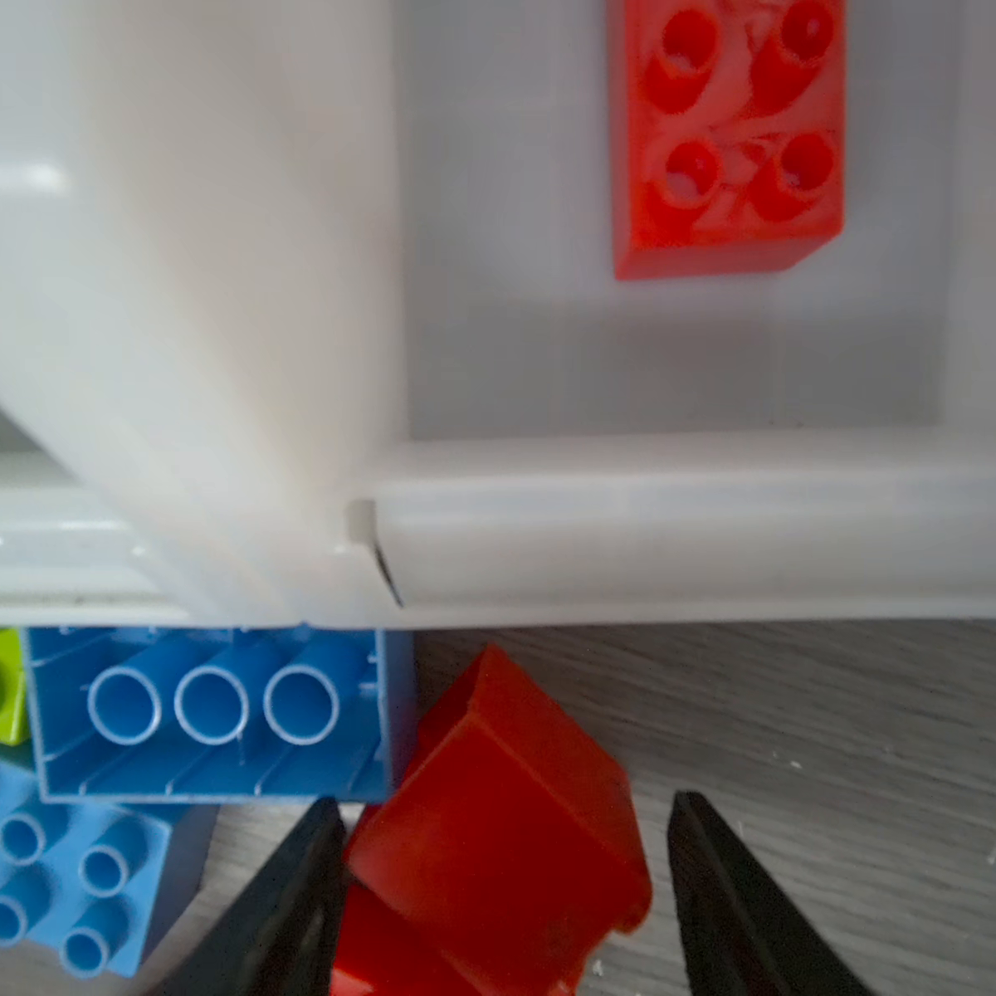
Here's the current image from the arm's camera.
Laying a cloth over one half of the frame, left or right, which half leaves the blue brick at [168, 714] covered?
left
Relative to the blue brick at [168, 714], is steering to the left a move toward or away from it?
toward
